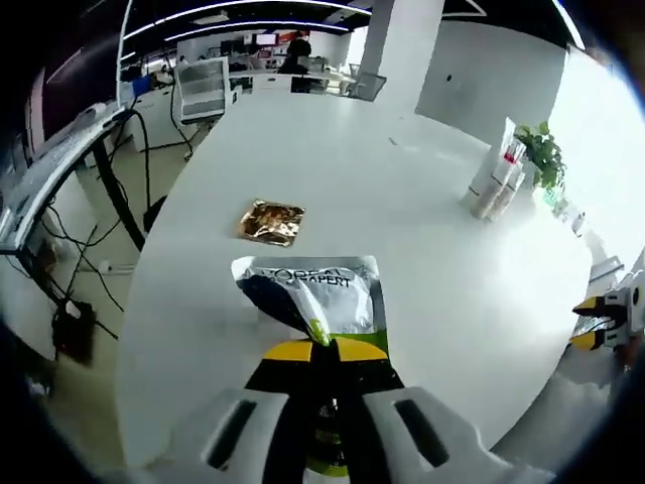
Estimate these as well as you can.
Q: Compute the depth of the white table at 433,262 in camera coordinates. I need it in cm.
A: 23.2 centimeters
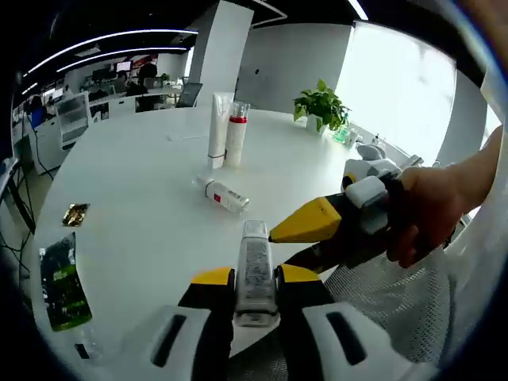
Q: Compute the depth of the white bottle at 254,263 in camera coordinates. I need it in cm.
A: 10.1 centimeters
